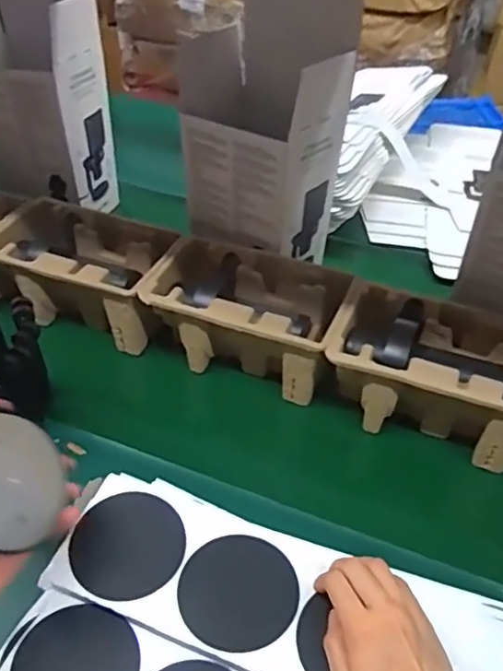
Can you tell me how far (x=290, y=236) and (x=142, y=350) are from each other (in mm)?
236

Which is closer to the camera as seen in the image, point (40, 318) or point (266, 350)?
point (266, 350)

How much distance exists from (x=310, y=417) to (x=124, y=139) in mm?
742

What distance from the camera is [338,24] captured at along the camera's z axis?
70.4 centimetres

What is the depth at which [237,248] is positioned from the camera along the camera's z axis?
0.751 meters

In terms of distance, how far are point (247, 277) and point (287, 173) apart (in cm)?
12.6

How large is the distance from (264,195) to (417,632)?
0.518 metres

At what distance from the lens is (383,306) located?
2.205ft

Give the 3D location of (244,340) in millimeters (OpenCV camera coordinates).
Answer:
(-8, 9, 696)

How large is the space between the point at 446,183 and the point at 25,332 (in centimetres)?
80.4

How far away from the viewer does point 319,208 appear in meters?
0.799

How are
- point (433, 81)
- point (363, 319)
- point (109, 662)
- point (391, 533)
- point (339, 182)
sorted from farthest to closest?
point (433, 81) → point (339, 182) → point (363, 319) → point (391, 533) → point (109, 662)

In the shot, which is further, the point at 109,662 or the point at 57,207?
the point at 57,207

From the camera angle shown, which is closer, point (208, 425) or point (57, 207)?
point (208, 425)

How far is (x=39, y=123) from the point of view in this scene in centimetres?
86.3

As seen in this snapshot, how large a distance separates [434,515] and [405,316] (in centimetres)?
22.1

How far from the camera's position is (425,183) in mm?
1083

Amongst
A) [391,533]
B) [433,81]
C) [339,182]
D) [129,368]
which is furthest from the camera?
[433,81]

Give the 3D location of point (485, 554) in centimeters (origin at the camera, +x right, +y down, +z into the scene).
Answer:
(23.8, 22.3, 57.2)

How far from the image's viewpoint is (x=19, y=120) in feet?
2.855

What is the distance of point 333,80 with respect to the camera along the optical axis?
2.273 ft

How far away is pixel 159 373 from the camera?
0.741m

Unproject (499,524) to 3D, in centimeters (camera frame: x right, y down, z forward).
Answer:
(25.8, 19.7, 58.7)
